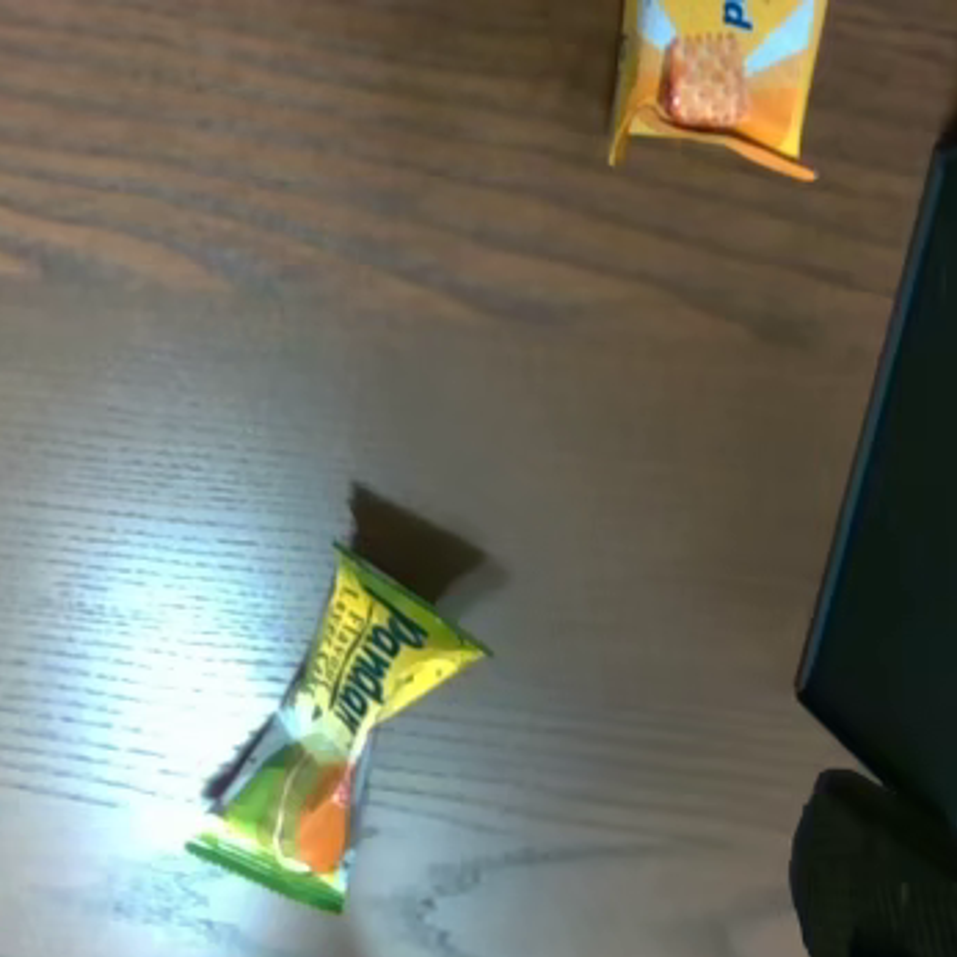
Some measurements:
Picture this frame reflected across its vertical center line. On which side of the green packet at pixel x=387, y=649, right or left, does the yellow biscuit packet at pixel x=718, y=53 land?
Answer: left
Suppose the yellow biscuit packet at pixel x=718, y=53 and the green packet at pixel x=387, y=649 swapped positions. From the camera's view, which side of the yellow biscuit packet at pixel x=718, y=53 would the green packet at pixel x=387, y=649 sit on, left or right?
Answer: right
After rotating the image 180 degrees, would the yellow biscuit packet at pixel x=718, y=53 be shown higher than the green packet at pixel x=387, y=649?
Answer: no
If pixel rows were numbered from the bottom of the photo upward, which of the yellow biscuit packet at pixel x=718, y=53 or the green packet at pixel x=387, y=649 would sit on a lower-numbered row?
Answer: the green packet
